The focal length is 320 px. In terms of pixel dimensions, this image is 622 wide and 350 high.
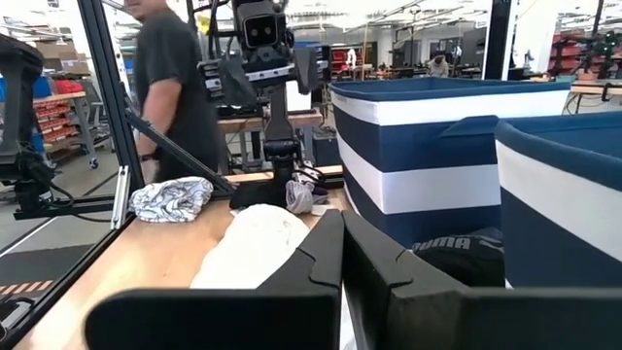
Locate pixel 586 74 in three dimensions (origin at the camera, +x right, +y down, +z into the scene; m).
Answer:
(3.145, -1.138, 3.532)

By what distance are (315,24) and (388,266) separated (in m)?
5.03

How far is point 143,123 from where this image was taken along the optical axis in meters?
0.73

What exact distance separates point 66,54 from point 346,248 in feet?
19.10

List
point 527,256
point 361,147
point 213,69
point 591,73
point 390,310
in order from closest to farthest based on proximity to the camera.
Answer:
1. point 390,310
2. point 527,256
3. point 213,69
4. point 361,147
5. point 591,73

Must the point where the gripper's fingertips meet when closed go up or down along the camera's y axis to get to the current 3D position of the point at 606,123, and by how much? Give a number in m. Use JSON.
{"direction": "up", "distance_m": 0.051}

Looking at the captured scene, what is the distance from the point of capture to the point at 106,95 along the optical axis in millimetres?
695

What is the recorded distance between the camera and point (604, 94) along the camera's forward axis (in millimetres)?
2801

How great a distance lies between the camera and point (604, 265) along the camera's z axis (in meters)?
0.12

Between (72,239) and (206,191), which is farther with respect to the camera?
(72,239)

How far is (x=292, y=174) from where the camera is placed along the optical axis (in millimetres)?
772

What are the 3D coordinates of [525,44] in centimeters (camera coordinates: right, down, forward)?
(260.7, -157.4, 375.5)

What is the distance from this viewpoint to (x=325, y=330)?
0.112 ft

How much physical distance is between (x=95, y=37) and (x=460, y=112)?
729mm

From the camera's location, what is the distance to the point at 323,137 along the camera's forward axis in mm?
2393

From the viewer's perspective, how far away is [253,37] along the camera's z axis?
41.8cm

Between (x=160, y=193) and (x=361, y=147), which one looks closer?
(x=361, y=147)

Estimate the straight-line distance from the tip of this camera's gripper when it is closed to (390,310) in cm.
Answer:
4.9

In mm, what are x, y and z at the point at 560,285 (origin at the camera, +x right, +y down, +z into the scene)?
(121, 53, 150)

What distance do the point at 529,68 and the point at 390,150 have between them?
4345 millimetres

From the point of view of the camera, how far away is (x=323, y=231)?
0.281ft

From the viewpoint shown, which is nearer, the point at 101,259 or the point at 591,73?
the point at 101,259

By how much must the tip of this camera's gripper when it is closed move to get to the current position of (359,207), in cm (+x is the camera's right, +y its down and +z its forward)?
(8.7, 4.5, 50.5)

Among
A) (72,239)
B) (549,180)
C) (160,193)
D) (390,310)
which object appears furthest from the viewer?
(72,239)

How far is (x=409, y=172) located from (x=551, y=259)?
274mm

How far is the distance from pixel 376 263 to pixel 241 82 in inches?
14.74

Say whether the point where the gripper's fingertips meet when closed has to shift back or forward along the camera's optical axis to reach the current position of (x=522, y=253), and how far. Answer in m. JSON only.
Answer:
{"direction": "forward", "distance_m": 0.073}
